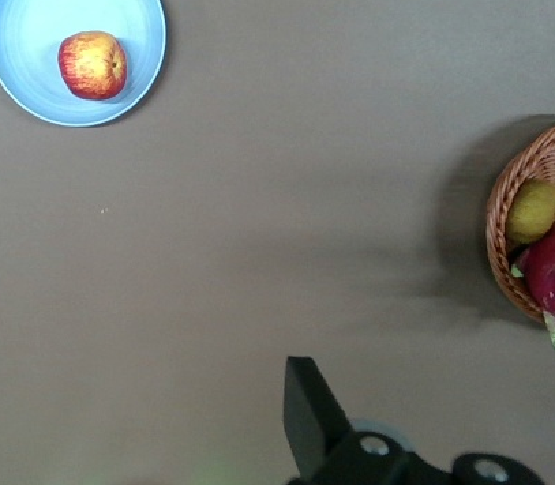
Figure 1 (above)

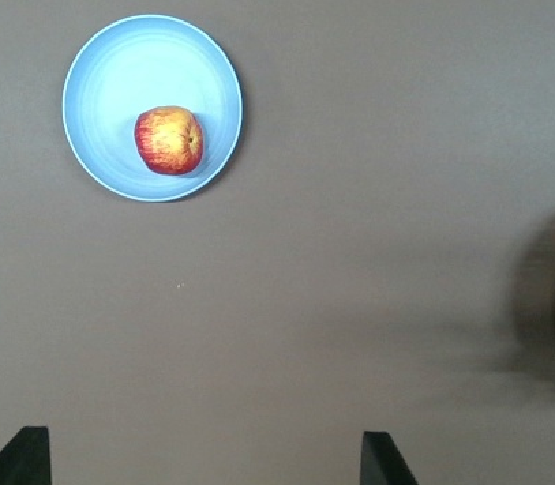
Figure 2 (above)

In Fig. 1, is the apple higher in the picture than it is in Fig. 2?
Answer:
Yes
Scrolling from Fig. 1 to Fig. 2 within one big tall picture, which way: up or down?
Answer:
Up
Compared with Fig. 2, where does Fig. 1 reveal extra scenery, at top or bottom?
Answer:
Bottom
